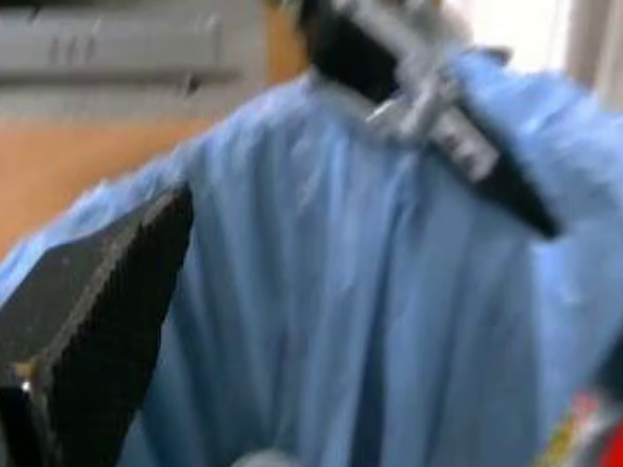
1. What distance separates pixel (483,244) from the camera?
approx. 10.3 in
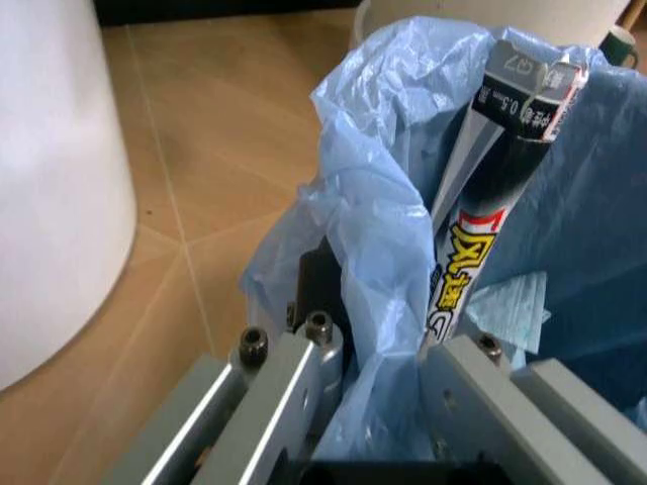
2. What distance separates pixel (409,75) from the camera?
approx. 4.7 in
